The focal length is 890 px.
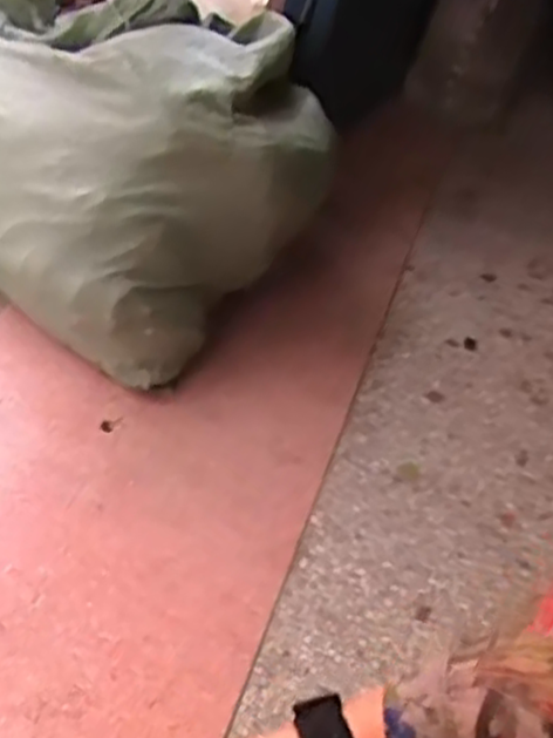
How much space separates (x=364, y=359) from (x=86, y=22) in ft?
2.08

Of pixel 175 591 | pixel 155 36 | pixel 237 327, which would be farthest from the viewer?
pixel 237 327

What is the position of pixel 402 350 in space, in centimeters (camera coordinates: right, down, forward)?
(19.9, -3.0, 141.3)

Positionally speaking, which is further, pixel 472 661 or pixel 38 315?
pixel 38 315

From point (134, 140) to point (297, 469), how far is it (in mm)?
484

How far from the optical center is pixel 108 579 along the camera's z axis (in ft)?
3.32

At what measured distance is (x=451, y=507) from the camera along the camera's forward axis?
121.0cm

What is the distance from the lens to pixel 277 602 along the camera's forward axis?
3.466 ft

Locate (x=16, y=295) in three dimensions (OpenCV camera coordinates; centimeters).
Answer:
(-34.6, -9.8, 116.5)

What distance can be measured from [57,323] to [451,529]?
587 mm

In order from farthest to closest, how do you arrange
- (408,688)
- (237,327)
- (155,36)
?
(237,327), (155,36), (408,688)

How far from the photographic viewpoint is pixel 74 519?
3.441 ft

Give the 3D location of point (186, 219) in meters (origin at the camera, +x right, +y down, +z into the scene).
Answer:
(-0.113, -0.187, 1.108)

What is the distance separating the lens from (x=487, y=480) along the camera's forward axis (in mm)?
1258

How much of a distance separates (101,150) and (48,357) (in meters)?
0.30

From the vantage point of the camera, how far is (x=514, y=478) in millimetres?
1271

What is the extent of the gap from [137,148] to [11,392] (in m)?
0.36

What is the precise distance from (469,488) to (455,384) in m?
0.21

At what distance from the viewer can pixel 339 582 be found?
1.09 meters

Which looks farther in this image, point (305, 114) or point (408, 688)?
point (305, 114)

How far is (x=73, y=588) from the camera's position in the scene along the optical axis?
0.99 m

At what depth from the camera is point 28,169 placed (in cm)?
107.4

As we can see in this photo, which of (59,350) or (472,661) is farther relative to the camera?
(59,350)
